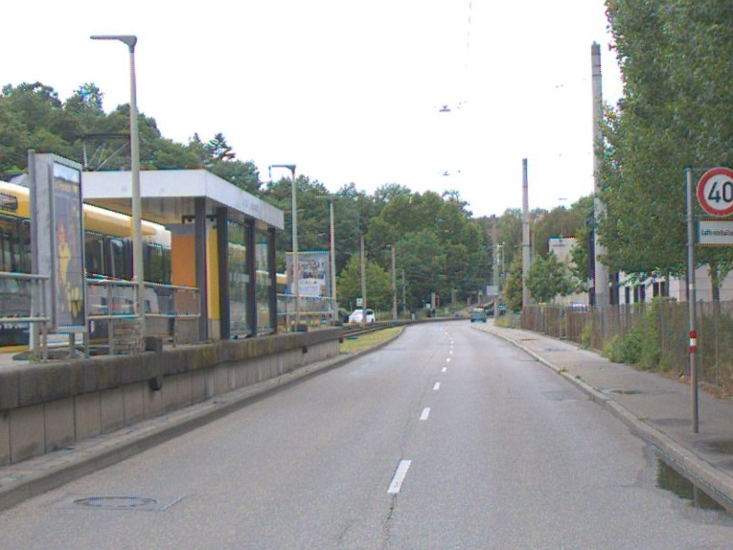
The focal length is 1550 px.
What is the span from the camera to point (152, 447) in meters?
18.5

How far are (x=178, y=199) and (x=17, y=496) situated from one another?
13.3 m

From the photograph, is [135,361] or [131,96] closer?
[135,361]

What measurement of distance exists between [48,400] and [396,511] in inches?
177

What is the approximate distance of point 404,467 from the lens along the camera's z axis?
1645 centimetres

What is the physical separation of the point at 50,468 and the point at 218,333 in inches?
530

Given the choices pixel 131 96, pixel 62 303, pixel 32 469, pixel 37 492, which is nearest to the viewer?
pixel 37 492

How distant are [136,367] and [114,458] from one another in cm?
349

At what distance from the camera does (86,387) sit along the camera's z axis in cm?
1742

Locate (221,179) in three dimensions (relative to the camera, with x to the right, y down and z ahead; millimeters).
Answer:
(-2490, -1574, 27236)

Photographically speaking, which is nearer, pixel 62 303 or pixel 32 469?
pixel 32 469

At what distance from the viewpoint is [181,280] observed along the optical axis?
26657 millimetres

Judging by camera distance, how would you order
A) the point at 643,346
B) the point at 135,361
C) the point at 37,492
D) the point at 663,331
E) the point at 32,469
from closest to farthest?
the point at 37,492 < the point at 32,469 < the point at 135,361 < the point at 663,331 < the point at 643,346

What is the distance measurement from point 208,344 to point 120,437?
25.6 ft

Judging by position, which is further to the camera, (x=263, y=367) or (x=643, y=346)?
(x=643, y=346)

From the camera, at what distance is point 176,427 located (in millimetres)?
19819

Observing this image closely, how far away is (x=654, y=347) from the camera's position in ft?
124

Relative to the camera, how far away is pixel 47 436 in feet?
53.2

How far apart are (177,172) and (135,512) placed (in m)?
13.7

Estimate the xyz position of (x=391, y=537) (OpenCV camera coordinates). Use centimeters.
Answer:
(19, 186, 1147)

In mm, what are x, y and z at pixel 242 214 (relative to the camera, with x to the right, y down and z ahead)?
(-2377, -1117, 30345)

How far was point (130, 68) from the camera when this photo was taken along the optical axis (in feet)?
71.1

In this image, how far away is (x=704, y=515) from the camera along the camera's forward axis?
12496 millimetres
